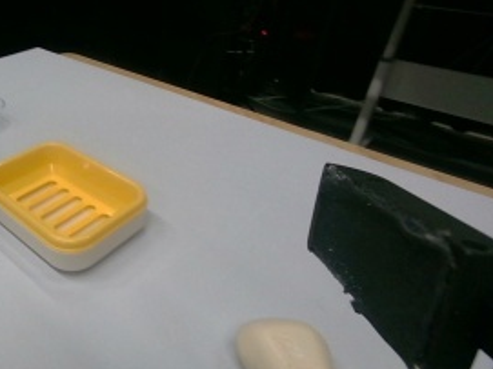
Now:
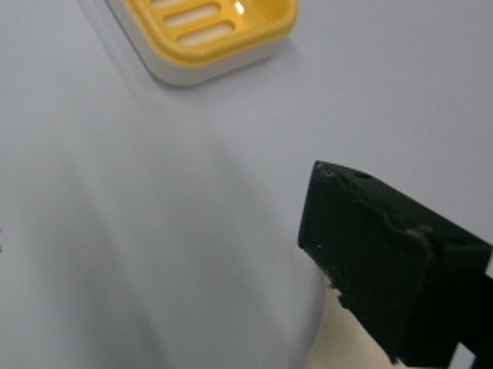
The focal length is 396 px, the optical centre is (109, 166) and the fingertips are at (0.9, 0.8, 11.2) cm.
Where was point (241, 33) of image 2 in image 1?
[113, 216]
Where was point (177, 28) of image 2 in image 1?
[67, 230]
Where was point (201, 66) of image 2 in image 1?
[91, 247]
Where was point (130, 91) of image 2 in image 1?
[44, 288]
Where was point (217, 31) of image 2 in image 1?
[97, 223]
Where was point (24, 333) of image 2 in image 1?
out of view
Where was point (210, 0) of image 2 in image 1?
[86, 205]
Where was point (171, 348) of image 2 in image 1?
out of view
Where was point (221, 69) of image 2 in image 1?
[108, 246]
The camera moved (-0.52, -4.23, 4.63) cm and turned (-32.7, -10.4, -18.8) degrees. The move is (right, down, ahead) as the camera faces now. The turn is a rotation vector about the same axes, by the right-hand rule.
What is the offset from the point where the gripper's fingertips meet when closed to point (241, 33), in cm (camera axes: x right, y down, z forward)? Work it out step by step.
Same point in image 1: (113, 216)
Lens distortion: small
Corrected for the turn = (113, 216) rotated by (32.7, 10.4, 18.8) degrees = (213, -8)
Parallax in y = -8 − 33 = -41 px
Pixels from centre = -8 − 166 = -174 px
Depth = (focal length × move down − pixels from centre × move ahead) / parallax = (396 × (-4.23) − (-174) × 4.63) / (-41) = (-1675.08 − (-805.62)) / (-41) = -869.46 / (-41) = 21.2 cm
Right of the camera = (x − centre x) × depth / focal length = (241 − 109) × 21.2 / 396 = 7.1 cm
Down from the camera = (y − centre y) × depth / focal length = (33 − 166) × 21.2 / 396 = -7.1 cm
Offset = (right, down, depth) − fingertips = (7.1, -7.1, 21.2) − (0.9, 0.8, 11.2) = (6.2, -7.9, 10.0) cm
Is that point where the fingertips would close? no
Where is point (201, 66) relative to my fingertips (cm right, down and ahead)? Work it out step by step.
Same point in image 1: (91, 247)
Lens distortion: small
Corrected for the turn = (91, 247) rotated by (32.7, 10.4, 18.8) degrees = (178, 18)
Parallax in y = 18 − 66 = -48 px
Pixels from centre = 18 − 166 = -148 px
Depth = (focal length × move down − pixels from centre × move ahead) / parallax = (396 × (-4.23) − (-148) × 4.63) / (-48) = (-1675.08 − (-685.24)) / (-48) = -989.84 / (-48) = 20.6 cm
Right of the camera = (x − centre x) × depth / focal length = (201 − 109) × 20.6 / 396 = 4.8 cm
Down from the camera = (y − centre y) × depth / focal length = (66 − 166) × 20.6 / 396 = -5.2 cm
Offset = (right, down, depth) − fingertips = (4.8, -5.2, 20.6) − (0.9, 0.8, 11.2) = (3.9, -6.0, 9.4) cm
Is that point where the fingertips would close? no
